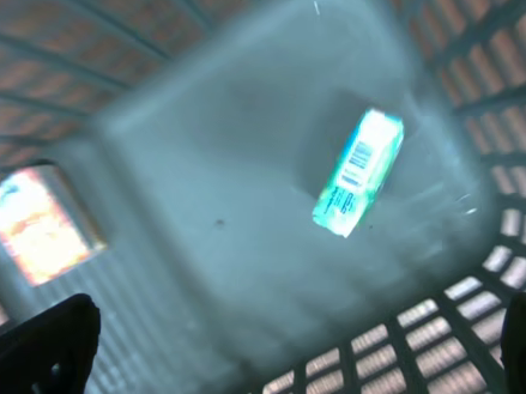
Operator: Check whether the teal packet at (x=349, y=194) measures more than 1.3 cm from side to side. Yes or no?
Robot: Yes
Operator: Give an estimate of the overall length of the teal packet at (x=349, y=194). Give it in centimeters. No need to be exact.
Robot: Roughly 8 cm
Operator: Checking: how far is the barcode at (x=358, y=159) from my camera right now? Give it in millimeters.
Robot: Roughly 225 mm
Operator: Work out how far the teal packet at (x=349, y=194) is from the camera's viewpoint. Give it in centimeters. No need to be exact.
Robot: Roughly 23 cm
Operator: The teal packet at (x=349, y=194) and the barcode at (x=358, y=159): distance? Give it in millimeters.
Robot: Roughly 21 mm
